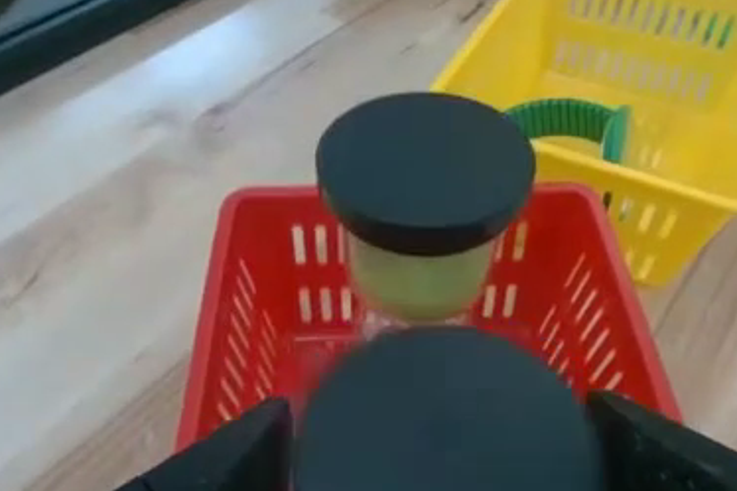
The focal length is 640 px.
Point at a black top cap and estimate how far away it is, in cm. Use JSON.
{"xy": [424, 154], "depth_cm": 12.6}
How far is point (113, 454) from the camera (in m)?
0.20
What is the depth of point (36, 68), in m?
0.33
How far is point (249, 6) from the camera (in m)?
0.38
